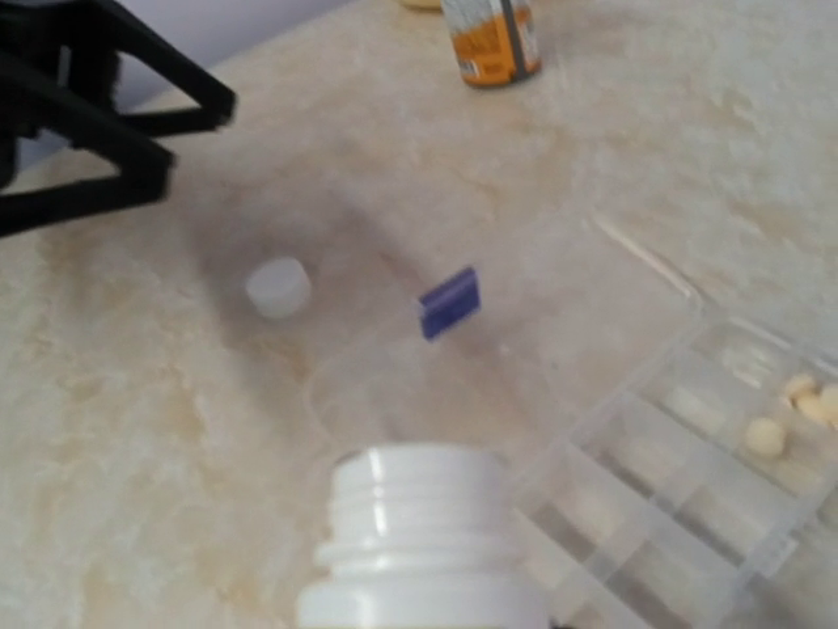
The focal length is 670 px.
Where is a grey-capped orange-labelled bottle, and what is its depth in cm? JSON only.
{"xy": [492, 32], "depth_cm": 37.8}
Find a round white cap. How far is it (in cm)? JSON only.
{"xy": [278, 285], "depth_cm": 29.8}
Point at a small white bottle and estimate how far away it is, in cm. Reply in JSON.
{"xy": [423, 551], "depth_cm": 7.5}
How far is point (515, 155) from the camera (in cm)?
34.4
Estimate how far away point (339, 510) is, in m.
0.09
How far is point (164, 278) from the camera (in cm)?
35.3
